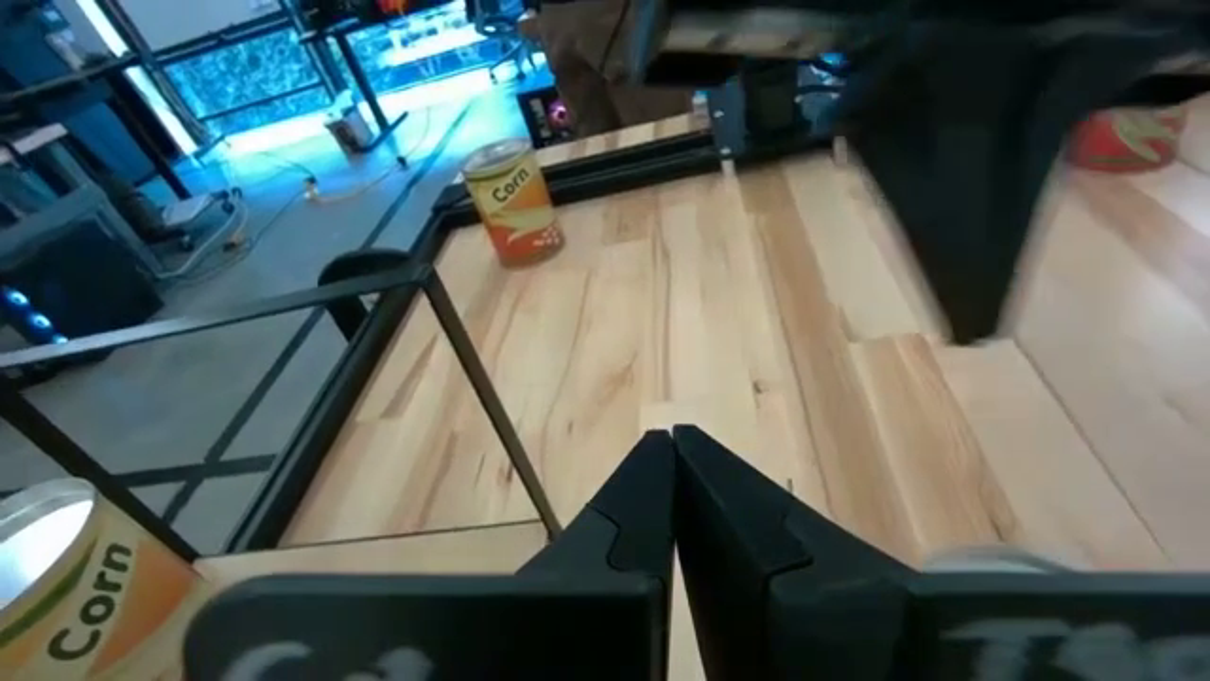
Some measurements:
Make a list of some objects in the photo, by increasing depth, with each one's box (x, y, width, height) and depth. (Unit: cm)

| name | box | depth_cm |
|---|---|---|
| corn can | [0, 479, 208, 202] | 19.7 |
| white round lid | [0, 480, 95, 129] | 21.2 |
| corn can | [463, 138, 100, 129] | 52.9 |
| black computer tower | [0, 219, 163, 125] | 259.6 |
| black desk | [0, 53, 191, 148] | 331.6 |

